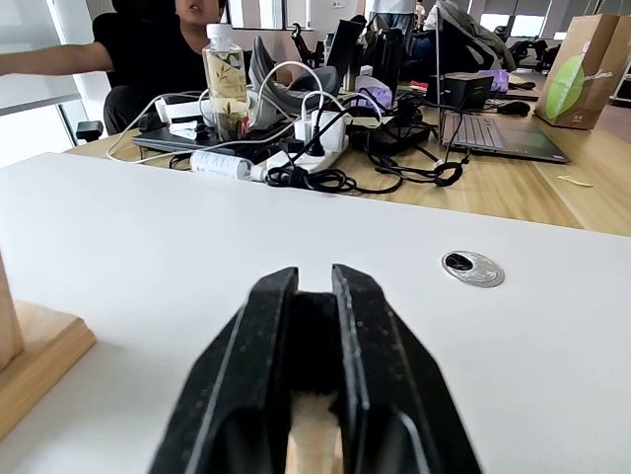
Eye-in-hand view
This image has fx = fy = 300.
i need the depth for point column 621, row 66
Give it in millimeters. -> 763 mm from the camera.
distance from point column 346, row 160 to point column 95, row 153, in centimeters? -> They're about 50.1 cm apart.
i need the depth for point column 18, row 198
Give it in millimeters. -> That's 422 mm.
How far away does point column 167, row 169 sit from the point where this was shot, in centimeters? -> I'd say 51.6 cm.
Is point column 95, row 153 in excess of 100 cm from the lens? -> No.
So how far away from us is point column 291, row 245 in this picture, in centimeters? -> Maybe 34.3 cm.
